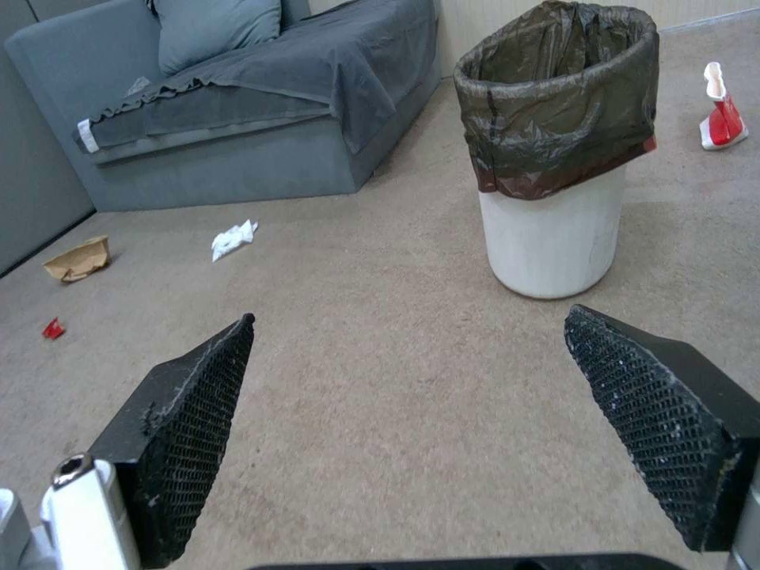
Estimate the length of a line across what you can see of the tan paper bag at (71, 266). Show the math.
Actual size ≈ 18.8 cm
Opposite edges: (51, 276), (108, 248)
Size in pixels = √((108 - 51)² + (276 - 248)²) = 64 px
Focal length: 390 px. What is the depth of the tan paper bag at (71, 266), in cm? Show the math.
Distance from the camera = focal length · actual size / size in pixels = 390 · 18.8 / 64 = 114.6 cm
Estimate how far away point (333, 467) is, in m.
0.51
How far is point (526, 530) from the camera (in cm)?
39.3
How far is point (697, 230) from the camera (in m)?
0.60
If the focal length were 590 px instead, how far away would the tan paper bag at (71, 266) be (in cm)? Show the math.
Distance from the camera = focal length · actual size / size in pixels = 590 · 18.8 / 64 = 173.3 cm
